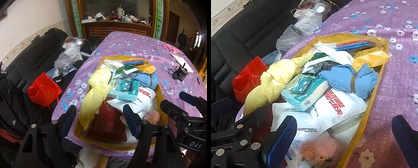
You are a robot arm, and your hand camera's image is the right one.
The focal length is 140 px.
The camera sees the pink plush near 319,151 at a depth of 14 cm.
The point at 333,4 has a depth from the camera of 115 cm.
The range from the camera to the point at 240,95 is 89 cm.
Taking depth into account, the point at 374,136 and the pink plush near 319,151 are 8 cm apart.
